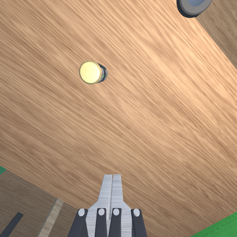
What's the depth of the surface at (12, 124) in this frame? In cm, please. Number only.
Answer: 47.5
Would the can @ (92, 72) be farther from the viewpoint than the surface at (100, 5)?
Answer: no
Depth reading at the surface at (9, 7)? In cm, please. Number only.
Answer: 34.7
